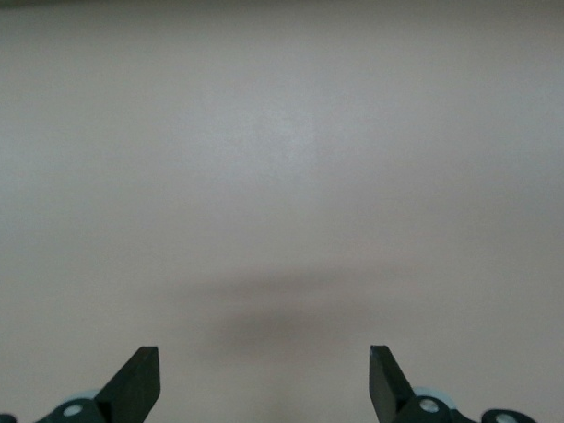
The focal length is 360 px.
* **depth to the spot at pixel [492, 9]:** 0.61 m.
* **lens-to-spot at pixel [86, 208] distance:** 0.64 m.
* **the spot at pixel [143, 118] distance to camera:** 0.63 m.
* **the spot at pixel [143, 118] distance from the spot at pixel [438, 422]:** 0.64 m.
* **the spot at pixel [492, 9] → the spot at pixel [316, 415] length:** 0.78 m.
